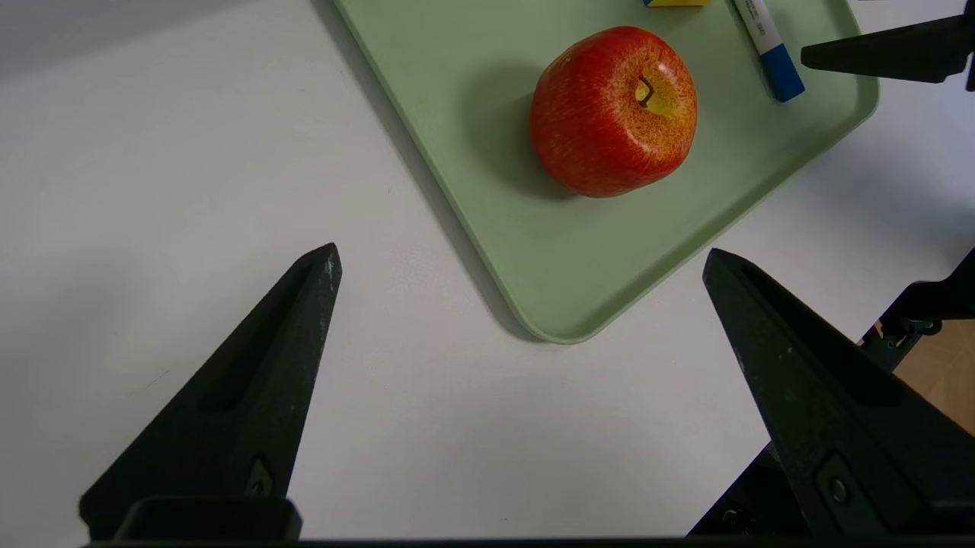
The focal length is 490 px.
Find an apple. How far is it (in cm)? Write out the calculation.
Location: (614, 109)
Endpoints: (533, 144), (692, 81)
Span in the image = √((692 − 533)² + (144 − 81)²) = 171 px
Actual span ≈ 8.1 cm
Depth = focal length × actual span / span in the image = 490 × 8.1 / 171 = 23.2 cm
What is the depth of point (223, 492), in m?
0.064
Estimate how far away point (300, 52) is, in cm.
23.2
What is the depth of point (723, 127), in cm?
33.2
